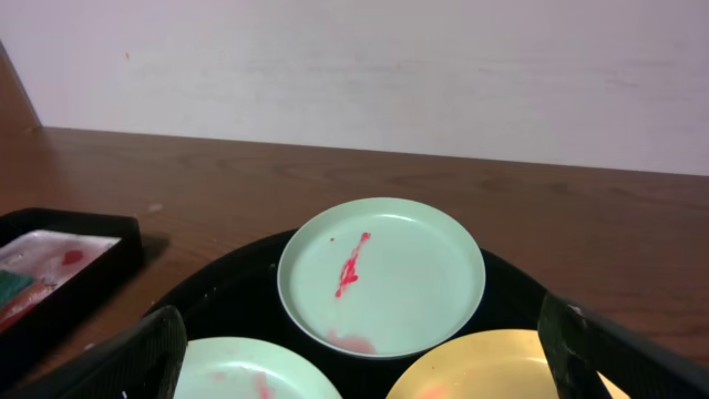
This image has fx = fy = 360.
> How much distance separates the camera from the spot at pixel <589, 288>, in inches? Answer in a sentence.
In camera coordinates, the spot at pixel <589, 288> has a depth of 13.3in.
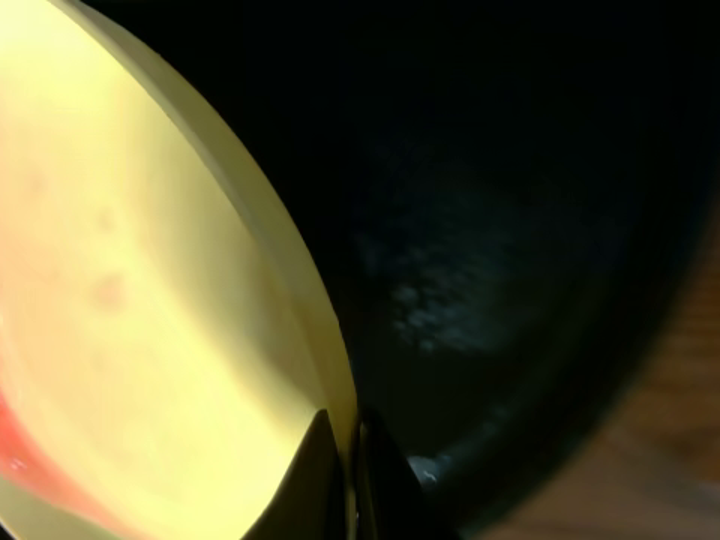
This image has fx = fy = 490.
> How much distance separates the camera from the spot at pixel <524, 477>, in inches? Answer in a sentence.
In camera coordinates, the spot at pixel <524, 477> has a depth of 7.8in.
